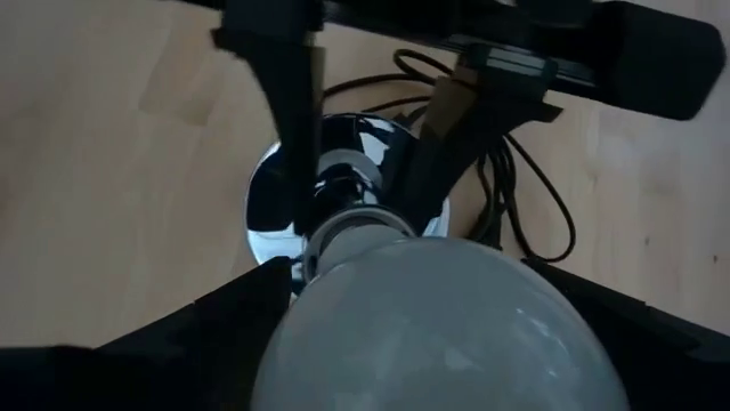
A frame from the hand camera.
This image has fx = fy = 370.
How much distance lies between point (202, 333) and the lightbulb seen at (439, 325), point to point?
4 cm
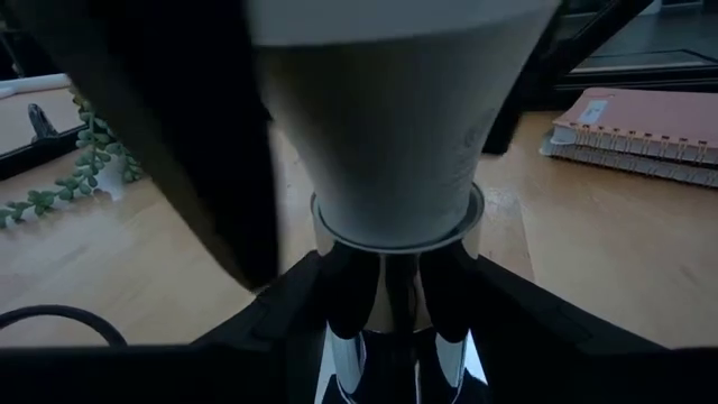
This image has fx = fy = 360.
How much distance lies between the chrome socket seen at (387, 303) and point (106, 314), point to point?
16 cm
